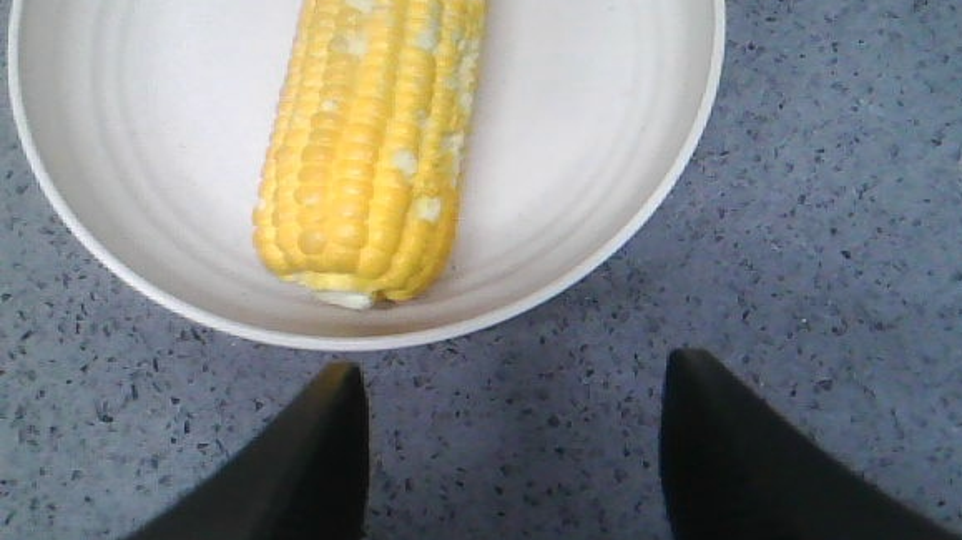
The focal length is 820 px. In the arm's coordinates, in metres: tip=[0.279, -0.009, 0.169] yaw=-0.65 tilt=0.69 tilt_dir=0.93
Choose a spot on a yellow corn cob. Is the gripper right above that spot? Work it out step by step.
Yellow corn cob: at (356, 213)
Where the gripper would land: (506, 431)
Error right in the picture ≈ -0.033 m
Error up in the picture ≈ 0.044 m
Picture right, in the arm's axes = (cos(yaw), sin(yaw)) = (cos(-0.65), sin(-0.65)) = (0.796, -0.605)
Picture up, in the arm's axes = (-sin(yaw), cos(yaw)) = (0.605, 0.796)
Move = error right × picture right + error up × picture up = -0.033 × (0.796, -0.605) + 0.044 × (0.605, 0.796) = (0.000, 0.055) m
New position = tip + move = (0.279, -0.009) + (0.000, 0.055) = (0.279, 0.046) m
Length of the move = √(0.000² + 0.055²) = 0.055 m
Lined up (within 0.02 m)? 0.055 ≥ 0.02, so no
